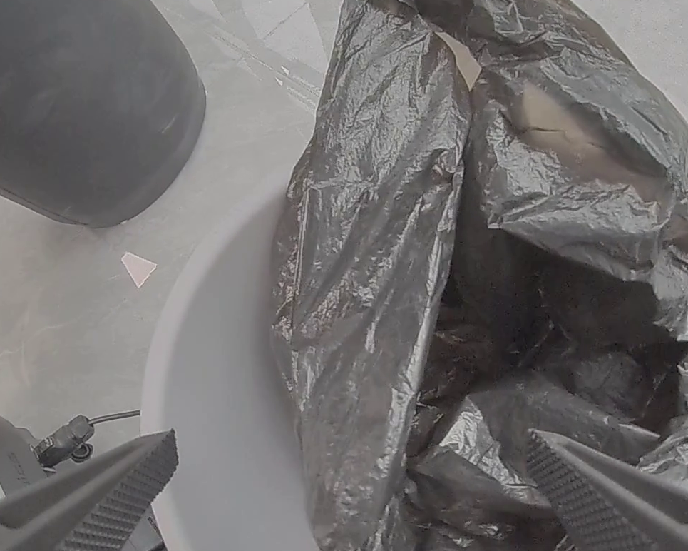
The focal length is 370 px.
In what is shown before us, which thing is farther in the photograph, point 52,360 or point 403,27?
point 52,360

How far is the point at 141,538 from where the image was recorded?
25.8 centimetres

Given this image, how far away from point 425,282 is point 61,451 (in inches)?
15.92

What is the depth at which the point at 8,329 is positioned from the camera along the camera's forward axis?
0.51 m

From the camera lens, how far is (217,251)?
147 millimetres

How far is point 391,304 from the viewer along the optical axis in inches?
3.98

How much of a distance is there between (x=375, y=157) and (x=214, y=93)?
0.49 meters

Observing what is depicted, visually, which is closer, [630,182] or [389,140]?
[630,182]

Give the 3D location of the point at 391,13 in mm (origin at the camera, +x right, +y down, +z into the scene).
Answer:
(19, -102, 125)

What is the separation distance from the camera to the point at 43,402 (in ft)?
1.48

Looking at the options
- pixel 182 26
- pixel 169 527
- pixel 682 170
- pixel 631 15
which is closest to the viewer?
pixel 682 170

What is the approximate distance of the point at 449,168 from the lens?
109 mm

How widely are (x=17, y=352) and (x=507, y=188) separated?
725mm

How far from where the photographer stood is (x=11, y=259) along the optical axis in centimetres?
54.5

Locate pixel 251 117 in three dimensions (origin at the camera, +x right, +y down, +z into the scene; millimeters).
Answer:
(-127, -214, 471)

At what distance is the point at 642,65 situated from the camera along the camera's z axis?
35.7 cm

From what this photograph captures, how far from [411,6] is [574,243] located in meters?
0.11

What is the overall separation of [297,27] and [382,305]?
1.833 ft

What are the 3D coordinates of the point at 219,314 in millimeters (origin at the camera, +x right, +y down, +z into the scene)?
(-52, 17, 153)

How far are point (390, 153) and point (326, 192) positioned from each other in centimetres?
2.5

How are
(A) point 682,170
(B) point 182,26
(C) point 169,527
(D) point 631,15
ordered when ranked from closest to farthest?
(A) point 682,170 < (C) point 169,527 < (D) point 631,15 < (B) point 182,26

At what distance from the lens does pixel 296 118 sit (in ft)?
1.48
